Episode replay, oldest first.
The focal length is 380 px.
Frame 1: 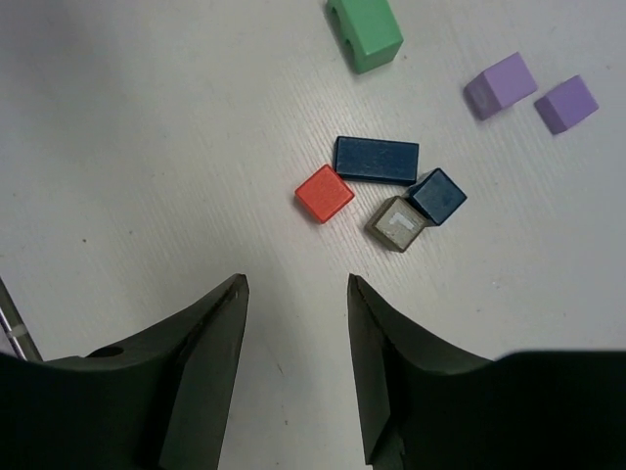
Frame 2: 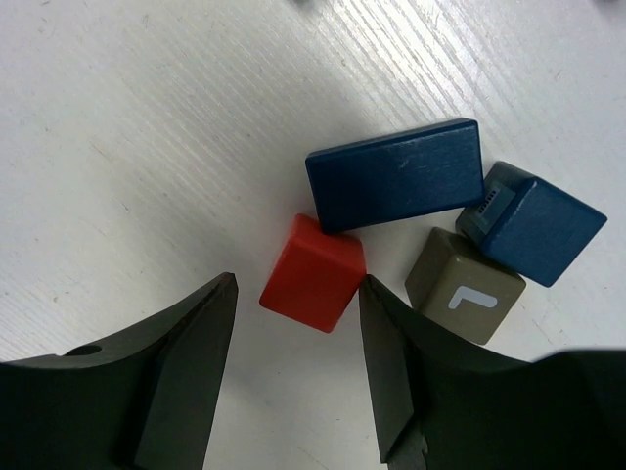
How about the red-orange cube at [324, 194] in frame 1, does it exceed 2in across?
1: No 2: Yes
1
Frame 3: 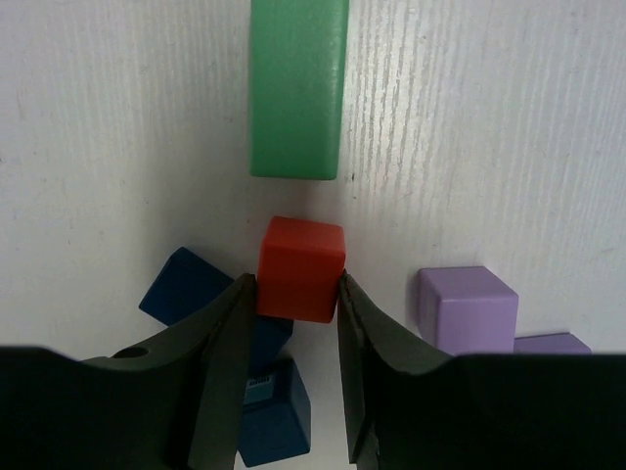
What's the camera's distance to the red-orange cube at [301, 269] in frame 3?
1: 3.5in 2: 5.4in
2
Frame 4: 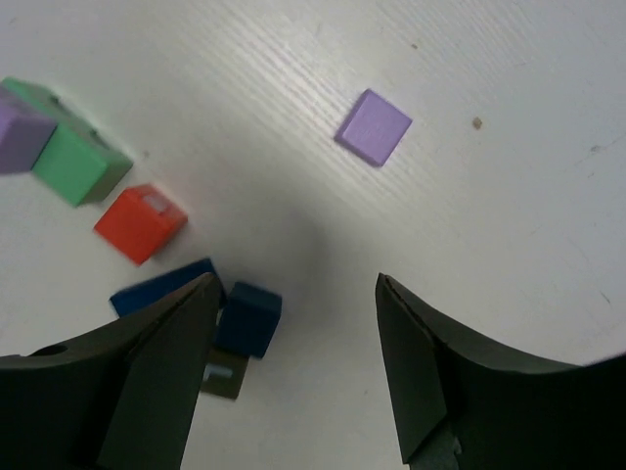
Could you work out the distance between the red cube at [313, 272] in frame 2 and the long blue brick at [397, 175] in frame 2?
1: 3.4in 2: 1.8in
2
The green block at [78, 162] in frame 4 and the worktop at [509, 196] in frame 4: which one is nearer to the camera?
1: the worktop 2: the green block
2
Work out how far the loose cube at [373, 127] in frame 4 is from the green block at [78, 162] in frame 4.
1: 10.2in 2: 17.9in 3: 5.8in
3
